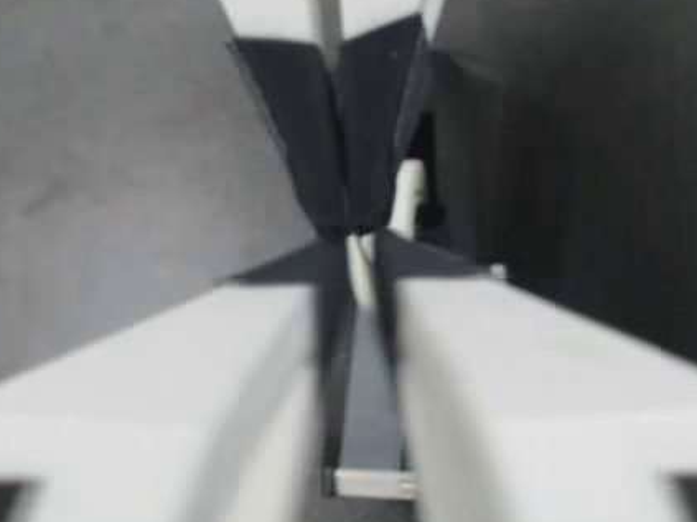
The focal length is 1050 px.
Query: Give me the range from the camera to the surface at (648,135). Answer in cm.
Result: 40.1 centimeters.
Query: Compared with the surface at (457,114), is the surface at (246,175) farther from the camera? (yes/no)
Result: Yes.
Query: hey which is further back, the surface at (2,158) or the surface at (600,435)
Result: The surface at (2,158).
